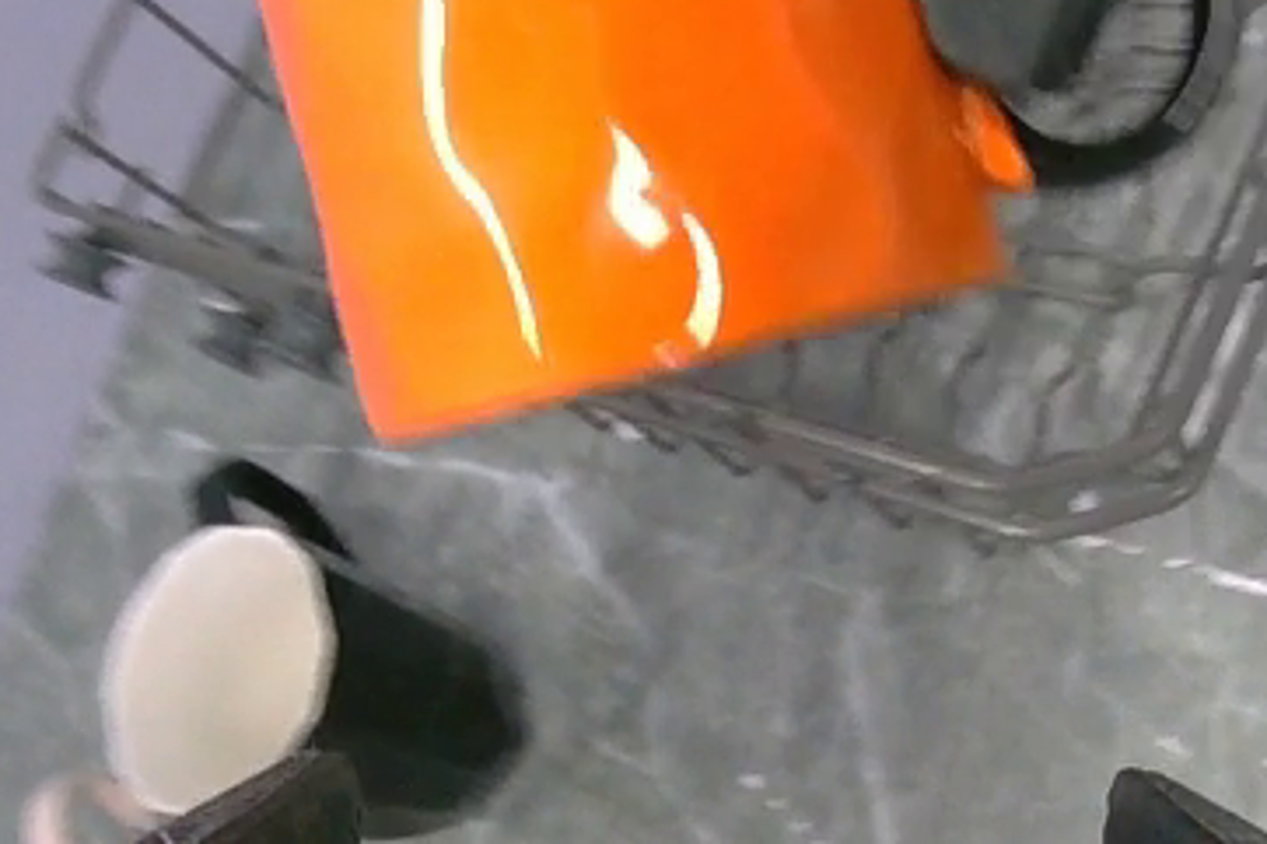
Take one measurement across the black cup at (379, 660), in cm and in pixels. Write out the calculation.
True size: about 12.9 cm
Opposite edges: (253, 464), (472, 806)
Size in pixels = sqrt((472 - 253)^2 + (806 - 464)^2) = 406 px
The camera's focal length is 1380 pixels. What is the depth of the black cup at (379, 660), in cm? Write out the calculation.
Depth = focal length * true size / size in pixels = 1380 * 12.9 / 406 = 43.8 cm
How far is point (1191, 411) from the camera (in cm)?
38.9
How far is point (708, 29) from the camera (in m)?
0.146
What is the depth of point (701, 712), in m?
0.436
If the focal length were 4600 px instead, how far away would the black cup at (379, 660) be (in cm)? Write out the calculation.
Depth = focal length * true size / size in pixels = 4600 * 12.9 / 406 = 146.2 cm
